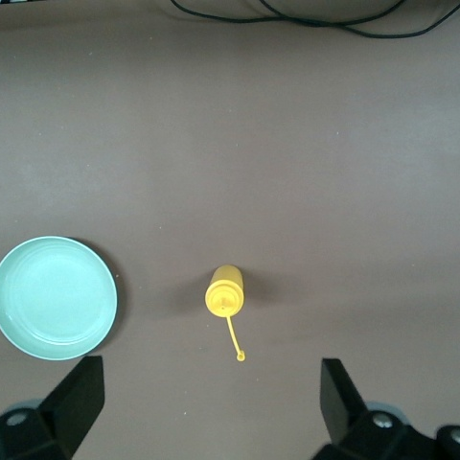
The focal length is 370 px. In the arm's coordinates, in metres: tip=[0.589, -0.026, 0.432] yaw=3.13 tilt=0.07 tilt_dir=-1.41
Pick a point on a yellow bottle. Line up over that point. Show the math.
Yellow bottle: pixel (225, 289)
Spot straight below the gripper: (234, 257)
Error right in the picture ≈ -0.008 m
Error up in the picture ≈ -0.023 m
Picture right, in the arm's axes = (cos(yaw), sin(yaw)) = (cos(3.13), sin(3.13)) = (-1.000, 0.012)
Picture up, in the arm's axes = (-sin(yaw), cos(yaw)) = (-0.012, -1.000)
Move = error right × picture right + error up × picture up = -0.008 × (-1.000, 0.012) + (-0.023) × (-0.012, -1.000) = (0.008, 0.023) m
Goal = tip + move = (0.589, -0.026) + (0.008, 0.023) = (0.597, -0.003) m
Distance to move = √(0.008² + 0.023²) = 0.024 m
Lined up already (within 0.02 m)? 0.024 ≥ 0.02, so no
